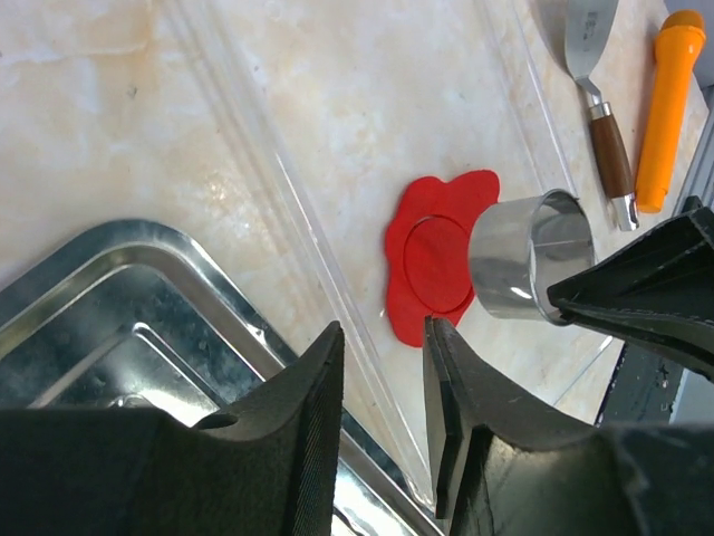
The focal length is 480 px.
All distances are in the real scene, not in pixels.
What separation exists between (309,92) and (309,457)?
24.5cm

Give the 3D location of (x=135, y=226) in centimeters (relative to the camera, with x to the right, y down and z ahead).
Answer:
(-9.9, -1.9, 22.2)

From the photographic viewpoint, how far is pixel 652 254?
23.3 cm

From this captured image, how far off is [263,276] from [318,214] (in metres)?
0.05

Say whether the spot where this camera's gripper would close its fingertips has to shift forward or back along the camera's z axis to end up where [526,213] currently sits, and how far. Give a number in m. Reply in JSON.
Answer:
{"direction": "forward", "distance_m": 0.080}

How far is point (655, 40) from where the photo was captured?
1.705ft

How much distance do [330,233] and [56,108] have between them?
14.3cm

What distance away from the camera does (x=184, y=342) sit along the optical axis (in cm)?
23.9

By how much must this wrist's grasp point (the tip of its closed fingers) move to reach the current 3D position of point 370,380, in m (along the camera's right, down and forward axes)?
(-0.002, 0.050, 0.150)

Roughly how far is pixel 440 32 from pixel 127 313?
0.28 metres

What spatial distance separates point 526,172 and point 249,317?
0.855ft

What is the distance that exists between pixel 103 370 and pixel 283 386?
16.0 centimetres

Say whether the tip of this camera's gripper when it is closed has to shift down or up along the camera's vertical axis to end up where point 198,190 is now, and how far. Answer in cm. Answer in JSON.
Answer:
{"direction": "up", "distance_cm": 5.8}

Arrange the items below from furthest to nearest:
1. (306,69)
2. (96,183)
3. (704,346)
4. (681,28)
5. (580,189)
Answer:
(681,28) → (580,189) → (306,69) → (96,183) → (704,346)

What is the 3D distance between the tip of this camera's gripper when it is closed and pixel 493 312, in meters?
0.12

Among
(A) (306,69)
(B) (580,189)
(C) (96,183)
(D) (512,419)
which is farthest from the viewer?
(B) (580,189)

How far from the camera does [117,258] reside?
8.76 inches

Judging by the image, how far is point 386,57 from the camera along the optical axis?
0.32m

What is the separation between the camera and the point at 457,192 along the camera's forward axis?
1.118 ft

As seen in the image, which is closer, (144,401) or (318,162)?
(144,401)

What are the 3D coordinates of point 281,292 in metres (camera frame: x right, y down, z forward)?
(-0.041, 0.013, 0.269)

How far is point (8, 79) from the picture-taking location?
8.12 inches

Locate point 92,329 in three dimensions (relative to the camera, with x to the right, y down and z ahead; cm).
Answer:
(-11.6, 2.7, 21.9)

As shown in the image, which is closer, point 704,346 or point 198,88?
point 704,346

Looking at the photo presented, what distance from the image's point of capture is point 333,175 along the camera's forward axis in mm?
289

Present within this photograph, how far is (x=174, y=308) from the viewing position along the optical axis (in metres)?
0.24

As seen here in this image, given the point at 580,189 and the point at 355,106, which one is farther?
the point at 580,189
